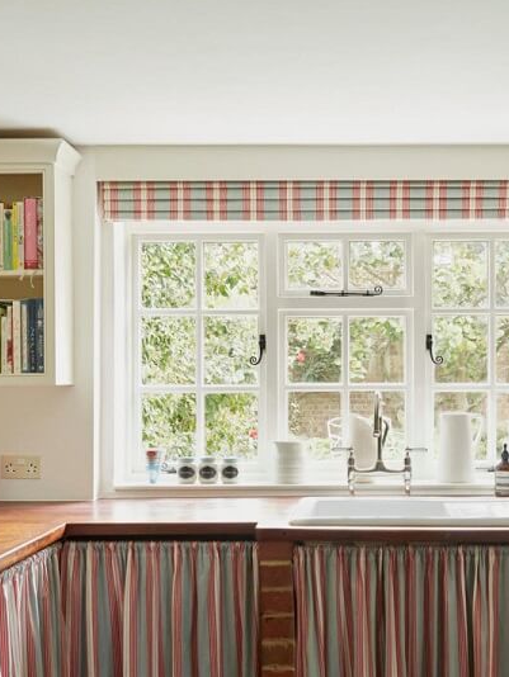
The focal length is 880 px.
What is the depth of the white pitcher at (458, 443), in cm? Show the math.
Edge pixels: (456, 411), (456, 484)
True size ≈ 28.3 cm
Apparent size = 484 − 411 = 73 px
Distance = focal length × true size ÷ apparent size = 880 × 28.3 ÷ 73 = 341.2 cm
